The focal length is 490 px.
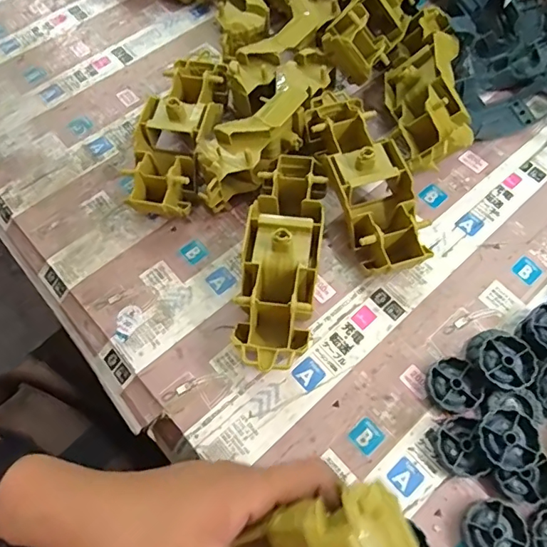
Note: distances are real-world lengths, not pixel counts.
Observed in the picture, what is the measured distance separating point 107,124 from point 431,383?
0.386m

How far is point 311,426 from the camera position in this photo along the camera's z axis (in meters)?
0.352

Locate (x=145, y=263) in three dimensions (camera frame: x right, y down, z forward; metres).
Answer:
(-0.108, -0.008, 0.412)

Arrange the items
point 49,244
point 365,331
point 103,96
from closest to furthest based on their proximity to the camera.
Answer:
point 365,331, point 49,244, point 103,96

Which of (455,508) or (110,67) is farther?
(110,67)

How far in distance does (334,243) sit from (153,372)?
180mm

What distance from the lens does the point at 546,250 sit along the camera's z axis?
0.407 meters

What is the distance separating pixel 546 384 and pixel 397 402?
0.345 ft

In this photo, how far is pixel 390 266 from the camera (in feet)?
1.191

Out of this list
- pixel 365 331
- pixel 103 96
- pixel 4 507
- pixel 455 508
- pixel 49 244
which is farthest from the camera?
pixel 103 96

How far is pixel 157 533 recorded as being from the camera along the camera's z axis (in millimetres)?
236

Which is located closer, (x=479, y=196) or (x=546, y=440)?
(x=546, y=440)

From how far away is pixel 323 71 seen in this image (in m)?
0.434

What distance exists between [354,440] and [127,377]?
0.176m

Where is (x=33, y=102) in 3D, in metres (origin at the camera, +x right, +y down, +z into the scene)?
(-0.250, -0.178, 0.509)

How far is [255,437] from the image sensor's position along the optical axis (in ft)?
1.143

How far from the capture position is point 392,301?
0.390m

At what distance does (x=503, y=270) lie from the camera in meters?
0.400

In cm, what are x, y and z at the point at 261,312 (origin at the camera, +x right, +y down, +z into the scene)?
(-0.9, 2.7, 34.6)

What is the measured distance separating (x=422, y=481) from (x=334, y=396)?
0.081 m

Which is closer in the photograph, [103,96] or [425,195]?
[425,195]

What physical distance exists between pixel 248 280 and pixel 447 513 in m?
0.210

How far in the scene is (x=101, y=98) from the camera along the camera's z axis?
1.652 ft
